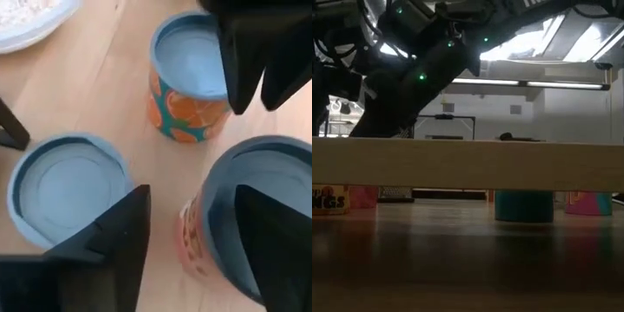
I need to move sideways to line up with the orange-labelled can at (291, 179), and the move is 0.042m right.
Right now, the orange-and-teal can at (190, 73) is 0.086m from the gripper tips.
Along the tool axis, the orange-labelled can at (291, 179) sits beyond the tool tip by 0.011m.
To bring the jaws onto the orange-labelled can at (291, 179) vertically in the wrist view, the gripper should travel 0.005m up.
